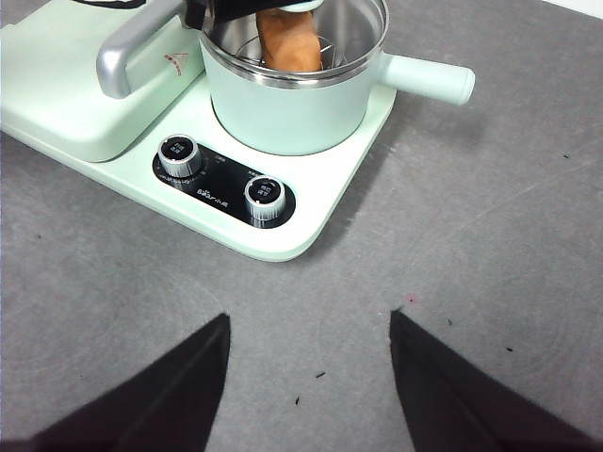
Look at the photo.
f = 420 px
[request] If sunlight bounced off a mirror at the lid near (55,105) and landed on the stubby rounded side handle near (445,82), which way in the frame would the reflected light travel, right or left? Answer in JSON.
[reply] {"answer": "right"}
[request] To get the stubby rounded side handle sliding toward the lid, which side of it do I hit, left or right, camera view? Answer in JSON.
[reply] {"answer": "right"}
